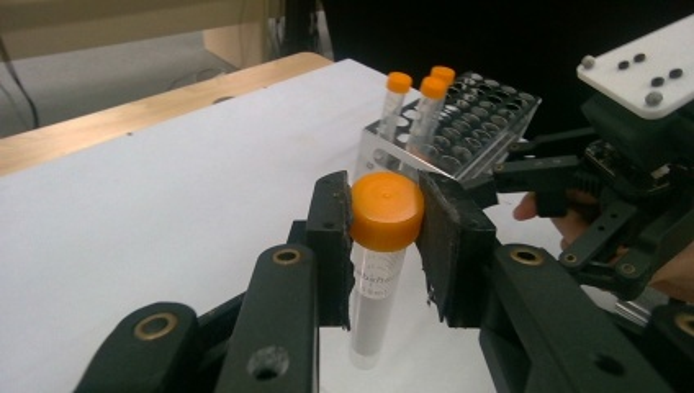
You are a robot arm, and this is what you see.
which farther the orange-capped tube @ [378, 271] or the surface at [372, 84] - The surface at [372, 84]
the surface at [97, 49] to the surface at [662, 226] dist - 102.3 inches
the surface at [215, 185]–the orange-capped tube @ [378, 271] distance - 11.4 inches
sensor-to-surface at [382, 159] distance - 13.9 inches
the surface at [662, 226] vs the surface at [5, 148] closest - The surface at [662, 226]
